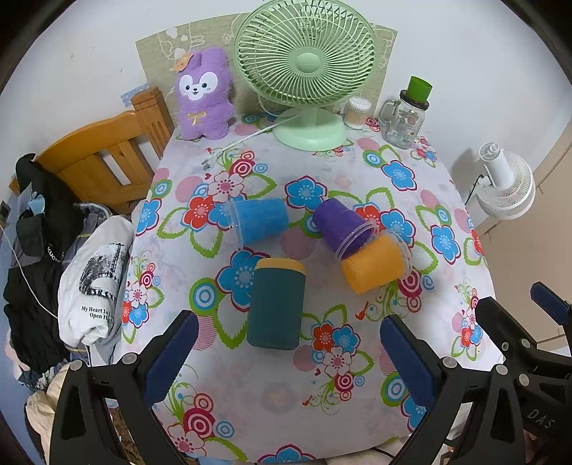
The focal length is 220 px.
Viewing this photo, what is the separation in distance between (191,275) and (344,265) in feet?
0.749

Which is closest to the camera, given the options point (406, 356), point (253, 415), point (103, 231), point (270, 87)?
point (406, 356)

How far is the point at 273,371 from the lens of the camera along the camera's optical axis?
0.864 feet

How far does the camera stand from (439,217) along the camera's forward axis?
0.375m

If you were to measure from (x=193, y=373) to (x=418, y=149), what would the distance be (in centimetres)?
69.0

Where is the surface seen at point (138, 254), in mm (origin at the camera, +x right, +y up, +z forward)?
(-268, -11, 328)

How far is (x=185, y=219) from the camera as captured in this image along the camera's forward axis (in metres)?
0.360

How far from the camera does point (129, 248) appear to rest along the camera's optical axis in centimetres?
49.9

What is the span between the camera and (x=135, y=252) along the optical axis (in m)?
0.330

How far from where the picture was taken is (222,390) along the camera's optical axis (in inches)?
9.76

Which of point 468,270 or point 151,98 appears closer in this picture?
point 468,270

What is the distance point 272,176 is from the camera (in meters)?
0.402

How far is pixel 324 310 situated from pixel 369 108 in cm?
46.7

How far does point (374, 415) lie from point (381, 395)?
3.3 cm

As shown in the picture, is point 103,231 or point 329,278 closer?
point 329,278

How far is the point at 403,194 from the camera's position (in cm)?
39.4

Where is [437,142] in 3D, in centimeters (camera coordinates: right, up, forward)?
(53.4, 38.0, 58.2)
